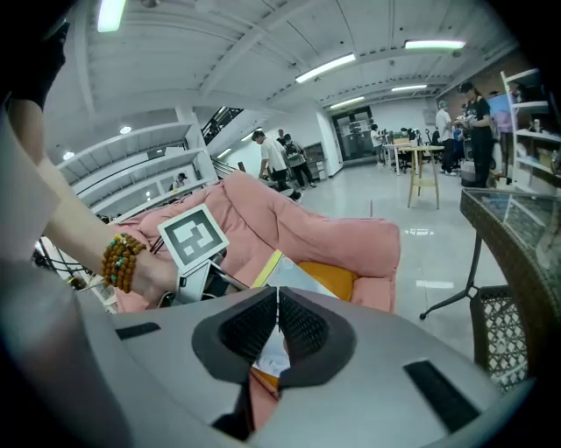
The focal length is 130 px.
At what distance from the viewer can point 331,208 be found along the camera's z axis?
2.055 meters

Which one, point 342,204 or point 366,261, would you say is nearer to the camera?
point 366,261

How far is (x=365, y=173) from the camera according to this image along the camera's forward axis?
355.5cm

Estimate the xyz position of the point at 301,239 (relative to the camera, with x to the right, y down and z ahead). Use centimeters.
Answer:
(7.8, 5.8, 44.8)

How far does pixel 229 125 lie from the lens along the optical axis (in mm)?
4136

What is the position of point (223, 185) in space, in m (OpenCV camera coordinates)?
(-0.261, -0.173, 0.588)

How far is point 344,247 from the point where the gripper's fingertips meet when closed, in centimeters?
32.0

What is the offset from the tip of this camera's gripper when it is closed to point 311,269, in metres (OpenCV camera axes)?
(0.114, 0.100, 0.299)

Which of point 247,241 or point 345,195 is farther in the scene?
point 345,195

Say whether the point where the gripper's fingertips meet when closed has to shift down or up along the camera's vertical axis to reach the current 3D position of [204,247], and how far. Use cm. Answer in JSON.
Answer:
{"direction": "up", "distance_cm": 2.2}

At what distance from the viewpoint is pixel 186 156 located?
4.934 feet

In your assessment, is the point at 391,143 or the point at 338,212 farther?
the point at 391,143

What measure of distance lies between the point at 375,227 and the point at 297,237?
0.813ft

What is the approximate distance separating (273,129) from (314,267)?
18.218 ft

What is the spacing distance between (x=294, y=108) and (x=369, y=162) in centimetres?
379.6

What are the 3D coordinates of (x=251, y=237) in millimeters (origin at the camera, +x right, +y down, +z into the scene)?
(-110, 62, 529)

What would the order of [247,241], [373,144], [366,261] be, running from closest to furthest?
1. [366,261]
2. [247,241]
3. [373,144]

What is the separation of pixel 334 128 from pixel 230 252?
6.594m

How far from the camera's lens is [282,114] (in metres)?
4.061

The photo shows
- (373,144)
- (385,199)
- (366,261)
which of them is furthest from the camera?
(373,144)

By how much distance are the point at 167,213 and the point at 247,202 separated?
0.312 metres

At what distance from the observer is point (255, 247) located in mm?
516

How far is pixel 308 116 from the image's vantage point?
3743 millimetres

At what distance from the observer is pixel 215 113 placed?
14.613 ft

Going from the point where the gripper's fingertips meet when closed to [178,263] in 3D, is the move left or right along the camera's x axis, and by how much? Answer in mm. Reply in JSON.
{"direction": "left", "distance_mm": 107}

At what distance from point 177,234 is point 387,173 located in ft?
14.349

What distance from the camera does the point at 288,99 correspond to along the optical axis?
329.8 centimetres
